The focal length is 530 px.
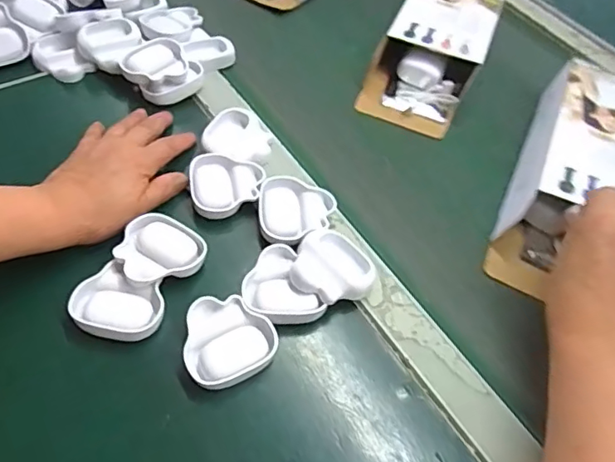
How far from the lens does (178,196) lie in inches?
17.28

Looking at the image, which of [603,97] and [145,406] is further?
[603,97]

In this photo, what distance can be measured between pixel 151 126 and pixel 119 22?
0.488ft

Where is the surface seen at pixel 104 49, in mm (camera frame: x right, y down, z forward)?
(-202, -180, 512)

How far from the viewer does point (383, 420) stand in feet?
1.164

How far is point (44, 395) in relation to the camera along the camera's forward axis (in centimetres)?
33.7

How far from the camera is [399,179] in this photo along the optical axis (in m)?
0.536

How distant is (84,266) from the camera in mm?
378

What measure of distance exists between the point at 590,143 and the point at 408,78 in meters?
0.182

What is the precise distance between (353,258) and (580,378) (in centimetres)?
16.6

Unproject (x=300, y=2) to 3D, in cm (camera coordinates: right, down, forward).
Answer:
(-0.9, -27.7, 63.7)

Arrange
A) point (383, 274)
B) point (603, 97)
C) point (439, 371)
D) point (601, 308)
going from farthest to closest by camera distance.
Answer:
point (603, 97), point (383, 274), point (439, 371), point (601, 308)

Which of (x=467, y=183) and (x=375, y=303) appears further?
(x=467, y=183)

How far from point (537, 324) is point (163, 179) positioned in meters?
0.318

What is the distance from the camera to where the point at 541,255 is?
0.448 metres

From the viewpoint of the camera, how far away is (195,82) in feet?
1.669

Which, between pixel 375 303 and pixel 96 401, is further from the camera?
pixel 375 303

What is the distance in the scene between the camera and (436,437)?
354mm

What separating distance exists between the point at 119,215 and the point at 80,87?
20.8 cm

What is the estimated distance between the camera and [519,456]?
1.147 ft

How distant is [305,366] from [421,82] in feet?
1.073

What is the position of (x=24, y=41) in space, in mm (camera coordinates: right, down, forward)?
(-287, -191, 517)

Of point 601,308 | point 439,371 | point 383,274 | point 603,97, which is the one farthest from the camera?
point 603,97
